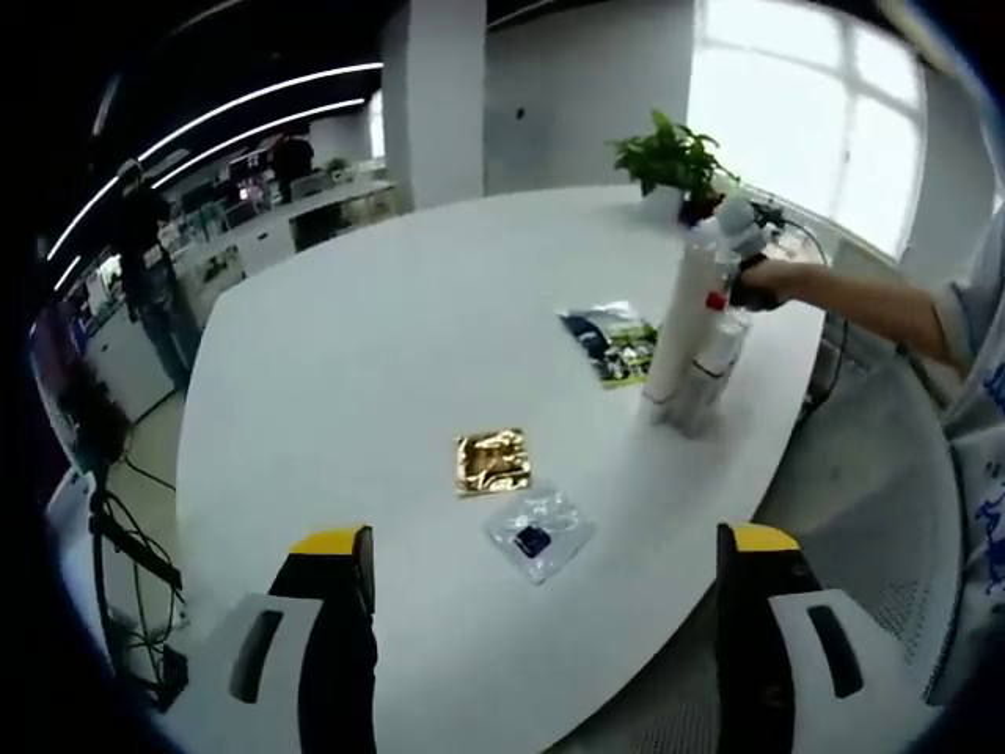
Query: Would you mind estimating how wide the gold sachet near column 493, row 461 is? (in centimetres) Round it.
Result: 6 cm
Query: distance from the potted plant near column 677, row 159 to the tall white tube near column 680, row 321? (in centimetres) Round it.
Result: 90 cm
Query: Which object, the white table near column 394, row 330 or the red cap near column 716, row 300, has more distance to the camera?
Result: the white table
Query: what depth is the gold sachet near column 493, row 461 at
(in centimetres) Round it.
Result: 28 cm
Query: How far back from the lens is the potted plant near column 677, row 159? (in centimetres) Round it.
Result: 77 cm
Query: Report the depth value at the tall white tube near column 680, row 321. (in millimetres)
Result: 234 mm
